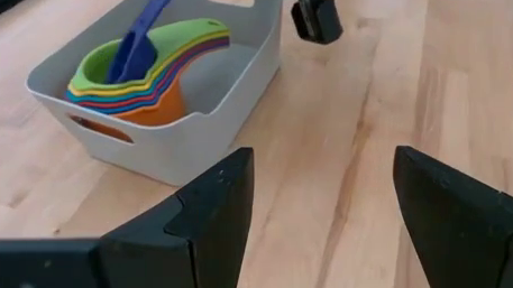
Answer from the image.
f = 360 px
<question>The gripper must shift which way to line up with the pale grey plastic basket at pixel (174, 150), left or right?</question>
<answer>left</answer>
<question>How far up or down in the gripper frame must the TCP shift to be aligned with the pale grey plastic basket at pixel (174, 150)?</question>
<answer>down 0.057 m</answer>
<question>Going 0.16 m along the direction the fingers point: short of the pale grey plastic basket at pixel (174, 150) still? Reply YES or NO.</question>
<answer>NO</answer>
